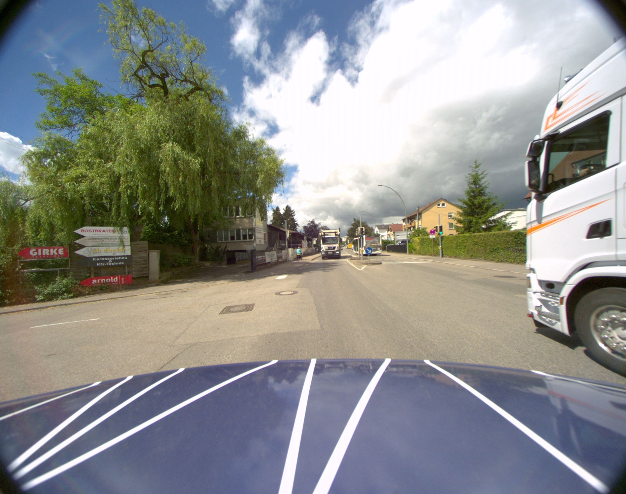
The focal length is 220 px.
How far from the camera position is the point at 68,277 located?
390 inches

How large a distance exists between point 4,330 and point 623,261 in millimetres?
12573

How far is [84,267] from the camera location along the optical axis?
32.6 feet

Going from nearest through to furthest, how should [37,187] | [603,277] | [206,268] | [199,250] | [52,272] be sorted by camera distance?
[603,277] < [52,272] < [37,187] < [206,268] < [199,250]

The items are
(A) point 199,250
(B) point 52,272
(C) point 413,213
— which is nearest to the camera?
(B) point 52,272

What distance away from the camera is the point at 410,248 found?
1149 inches

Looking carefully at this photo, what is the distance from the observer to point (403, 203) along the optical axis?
30.2m

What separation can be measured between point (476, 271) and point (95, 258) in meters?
19.7

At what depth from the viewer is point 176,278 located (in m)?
14.4

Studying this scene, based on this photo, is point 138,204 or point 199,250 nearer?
point 138,204

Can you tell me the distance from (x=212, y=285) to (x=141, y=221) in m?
5.06

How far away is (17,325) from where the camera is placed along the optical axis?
647 centimetres

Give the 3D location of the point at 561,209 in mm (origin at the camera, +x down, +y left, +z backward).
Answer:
(-535, -3329, -2956)

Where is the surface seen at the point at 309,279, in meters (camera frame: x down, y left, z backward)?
(1.54, 0.26, -11.09)

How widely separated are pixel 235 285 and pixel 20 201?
9.81m

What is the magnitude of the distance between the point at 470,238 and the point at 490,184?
7773 mm

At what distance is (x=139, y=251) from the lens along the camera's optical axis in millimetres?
11186

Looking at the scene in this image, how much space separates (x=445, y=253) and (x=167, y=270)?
75.9 ft

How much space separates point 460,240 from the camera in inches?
720

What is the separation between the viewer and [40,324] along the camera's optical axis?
647 centimetres

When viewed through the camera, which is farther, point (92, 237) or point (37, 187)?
point (37, 187)

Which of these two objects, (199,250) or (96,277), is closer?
(96,277)

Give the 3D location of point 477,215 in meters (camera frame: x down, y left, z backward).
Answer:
(-3.32, -16.02, -21.54)
